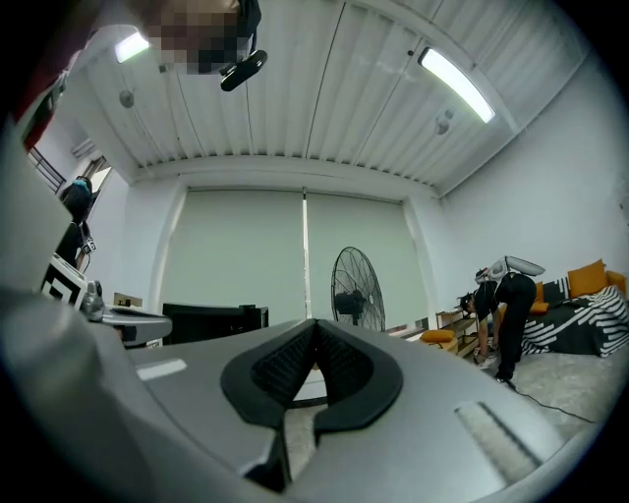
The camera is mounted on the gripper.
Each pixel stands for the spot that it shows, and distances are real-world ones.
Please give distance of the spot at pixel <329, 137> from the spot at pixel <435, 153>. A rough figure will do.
Approximately 166 centimeters.

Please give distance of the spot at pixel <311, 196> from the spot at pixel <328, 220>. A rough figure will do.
Approximately 44 centimeters.

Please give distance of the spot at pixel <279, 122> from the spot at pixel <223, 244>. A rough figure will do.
Approximately 156 centimeters.

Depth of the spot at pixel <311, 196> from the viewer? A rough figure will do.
Approximately 205 centimeters.

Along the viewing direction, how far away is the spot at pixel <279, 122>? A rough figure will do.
Approximately 137 centimeters.

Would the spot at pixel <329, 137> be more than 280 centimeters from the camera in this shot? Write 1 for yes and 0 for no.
0

